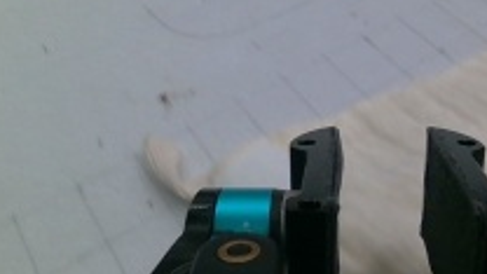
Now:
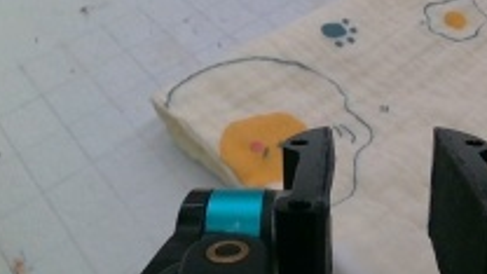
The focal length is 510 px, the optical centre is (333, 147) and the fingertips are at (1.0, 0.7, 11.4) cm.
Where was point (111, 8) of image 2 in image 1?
[200, 98]
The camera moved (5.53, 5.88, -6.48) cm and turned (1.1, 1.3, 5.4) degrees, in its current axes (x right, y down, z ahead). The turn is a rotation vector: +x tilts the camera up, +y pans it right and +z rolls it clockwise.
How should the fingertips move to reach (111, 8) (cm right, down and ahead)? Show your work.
Same point in image 1: (200, 98)
Lens distortion: small
Without the rotation = (200, 98) rotated by (-1.1, -1.3, -5.4) degrees = (184, 121)
Shift in y = 121 − 8 = 113 px
Pixels from centre = 121 − 147 = -26 px
Depth = (focal length × move down − pixels from centre × move ahead) ÷ shift = (510 × 5.88 − (-26) × (-6.48)) ÷ 113 = (2998.8 − 168.48) ÷ 113 = 2830.32 ÷ 113 = 25.0 cm
Right of the camera = (x − centre x) × depth ÷ focal length = (111 − 333) × 25.0 ÷ 510 = -10.9 cm
Down from the camera = (y − centre y) × depth ÷ focal length = (8 − 147) × 25.0 ÷ 510 = -6.8 cm
From the fingertips = (right, down, depth) − fingertips = (-10.9, -6.8, 25.0) − (1.0, 0.7, 11.4) = (-11.9, -7.5, 13.6) cm
Between the fingers? no
